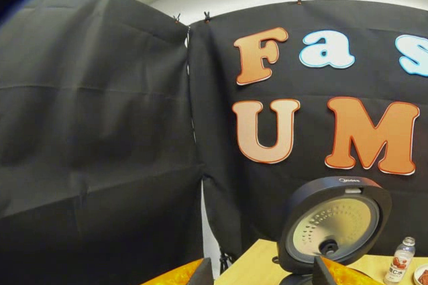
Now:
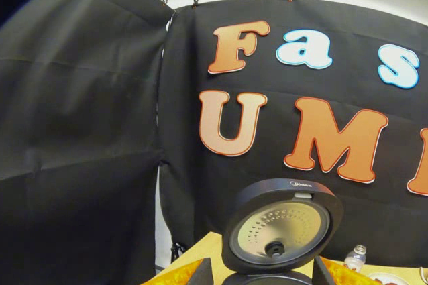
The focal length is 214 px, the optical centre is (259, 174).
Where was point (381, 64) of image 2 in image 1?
[401, 55]
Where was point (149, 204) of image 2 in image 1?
[196, 217]
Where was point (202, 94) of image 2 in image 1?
[236, 106]
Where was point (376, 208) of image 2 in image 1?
[420, 200]
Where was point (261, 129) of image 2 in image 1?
[299, 133]
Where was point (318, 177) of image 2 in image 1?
[361, 174]
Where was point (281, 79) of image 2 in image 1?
[309, 82]
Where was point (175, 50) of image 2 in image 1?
[200, 65]
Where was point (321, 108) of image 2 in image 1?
[353, 106]
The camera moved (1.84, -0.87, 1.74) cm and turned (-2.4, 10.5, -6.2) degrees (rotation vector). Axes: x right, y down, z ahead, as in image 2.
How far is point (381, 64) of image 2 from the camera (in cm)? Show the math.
In image 1: (401, 55)
Lens distortion: too large to triangulate
Depth ≈ 65.6 cm
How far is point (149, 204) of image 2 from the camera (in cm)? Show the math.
In image 1: (196, 217)
Lens distortion: too large to triangulate
Depth ≈ 96.9 cm
